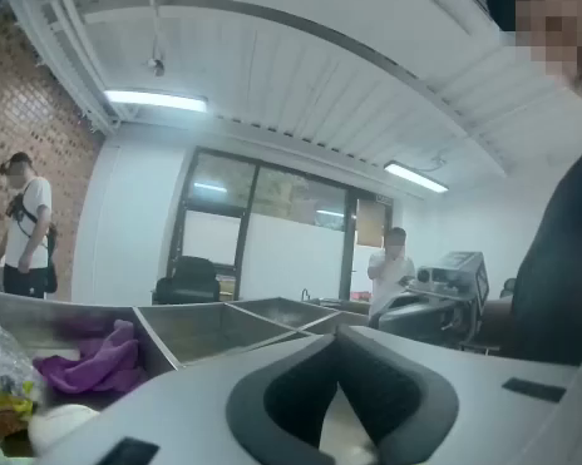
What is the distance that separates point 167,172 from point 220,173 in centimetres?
73.8

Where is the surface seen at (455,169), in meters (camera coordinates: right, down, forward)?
(2.576, -1.064, 2.228)

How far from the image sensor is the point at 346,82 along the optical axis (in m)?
1.49

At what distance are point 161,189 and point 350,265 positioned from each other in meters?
3.05

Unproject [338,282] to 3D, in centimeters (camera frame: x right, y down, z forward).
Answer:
(78.4, 86.5, 309.0)

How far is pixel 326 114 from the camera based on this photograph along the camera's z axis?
2.00m

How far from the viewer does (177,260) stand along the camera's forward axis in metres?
1.19

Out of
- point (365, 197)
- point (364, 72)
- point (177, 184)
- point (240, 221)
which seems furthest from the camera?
point (365, 197)

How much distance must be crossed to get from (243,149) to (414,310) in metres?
2.97

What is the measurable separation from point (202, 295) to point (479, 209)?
3.87 meters

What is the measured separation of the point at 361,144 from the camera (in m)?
2.39

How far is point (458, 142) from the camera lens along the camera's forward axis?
168.8 cm

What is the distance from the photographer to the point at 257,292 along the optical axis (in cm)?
276.7

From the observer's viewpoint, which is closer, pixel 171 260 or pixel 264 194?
pixel 171 260

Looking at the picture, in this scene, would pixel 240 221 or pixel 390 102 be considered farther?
pixel 240 221

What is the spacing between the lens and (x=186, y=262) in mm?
1233

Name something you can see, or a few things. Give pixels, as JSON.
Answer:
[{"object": "purple cloth", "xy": [90, 362]}]

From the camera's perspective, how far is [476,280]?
0.479ft
